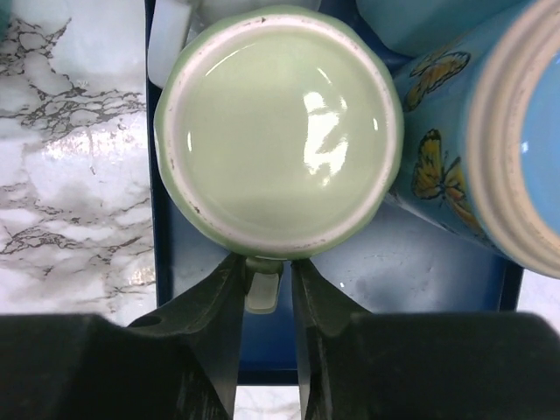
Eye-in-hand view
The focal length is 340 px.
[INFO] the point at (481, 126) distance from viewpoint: 8.5 cm
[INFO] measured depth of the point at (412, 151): 11.8 cm
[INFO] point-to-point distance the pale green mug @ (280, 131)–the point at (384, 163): 3.3 cm
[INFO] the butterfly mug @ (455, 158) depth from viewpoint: 9.3 cm
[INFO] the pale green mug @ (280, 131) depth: 9.9 cm
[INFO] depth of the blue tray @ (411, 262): 21.0 cm
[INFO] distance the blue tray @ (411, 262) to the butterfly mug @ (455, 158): 13.0 cm
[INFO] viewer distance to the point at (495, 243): 9.4 cm
